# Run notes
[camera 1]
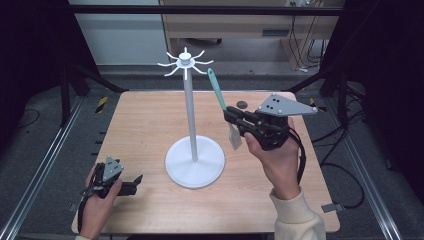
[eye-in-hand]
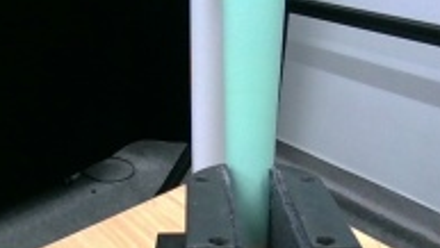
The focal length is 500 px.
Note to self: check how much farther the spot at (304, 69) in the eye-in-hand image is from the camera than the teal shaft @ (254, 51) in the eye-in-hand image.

1.76 m

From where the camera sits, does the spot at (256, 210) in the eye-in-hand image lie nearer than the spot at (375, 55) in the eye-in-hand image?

Yes

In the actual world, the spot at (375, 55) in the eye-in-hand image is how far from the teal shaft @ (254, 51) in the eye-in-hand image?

1.61 m

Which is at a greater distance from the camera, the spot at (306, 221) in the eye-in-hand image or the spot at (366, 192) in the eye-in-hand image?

The spot at (366, 192) in the eye-in-hand image

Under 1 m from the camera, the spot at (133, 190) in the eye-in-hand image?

No

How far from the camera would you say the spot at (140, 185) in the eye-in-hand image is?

1.89 m

